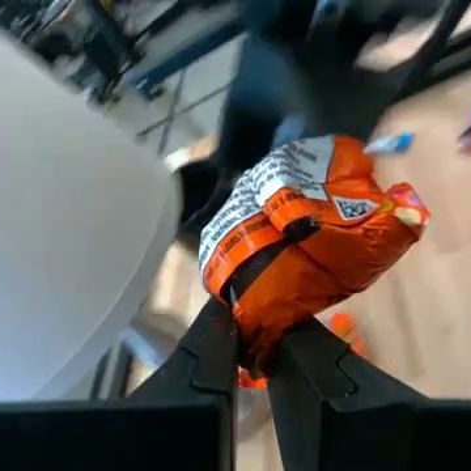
the orange-wrapped candy bar at pixel (306, 234) real width (cm): 4.6
the orange-wrapped candy bar at pixel (306, 234) camera range (cm): 9.0
